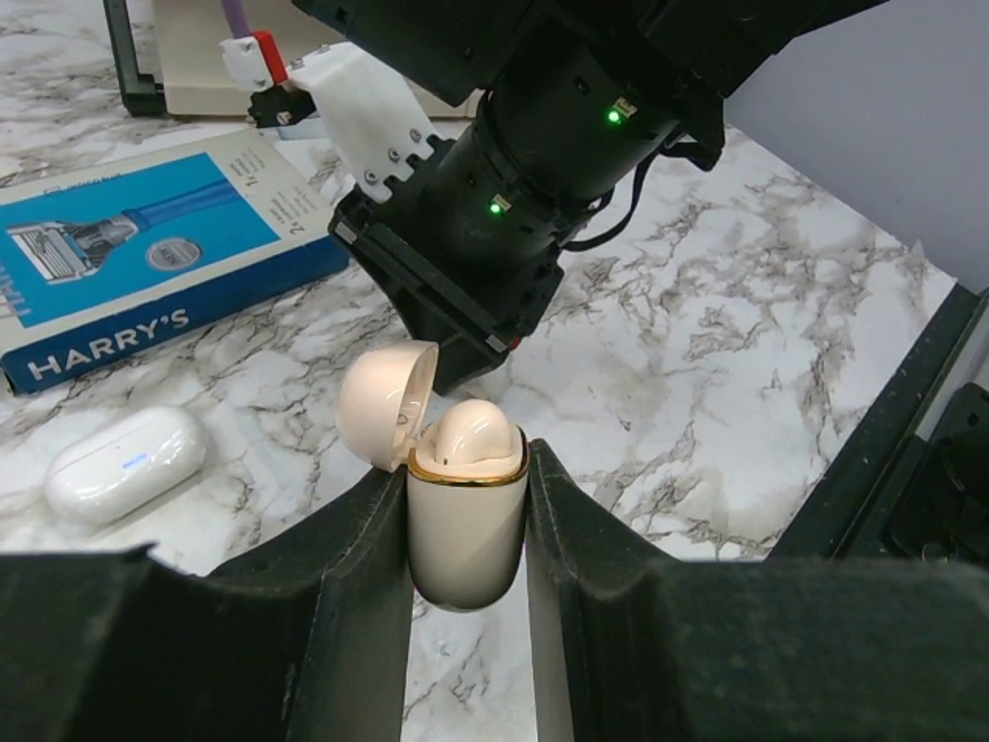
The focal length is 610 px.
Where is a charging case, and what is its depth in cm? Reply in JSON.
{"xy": [469, 459], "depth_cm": 10.9}
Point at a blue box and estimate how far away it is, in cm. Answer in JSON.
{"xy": [129, 254], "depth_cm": 32.2}
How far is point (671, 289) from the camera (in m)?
0.460
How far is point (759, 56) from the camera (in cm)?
16.1
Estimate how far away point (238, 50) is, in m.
0.236
